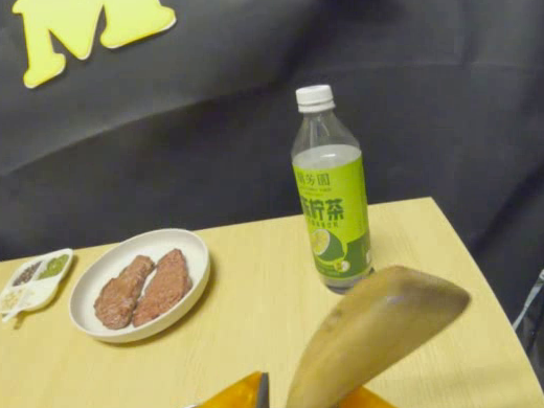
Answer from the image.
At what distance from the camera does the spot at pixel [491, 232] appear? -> approx. 0.600 meters
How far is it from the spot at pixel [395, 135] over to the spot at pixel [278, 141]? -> approx. 0.207 meters
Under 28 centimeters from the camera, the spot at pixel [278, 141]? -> no
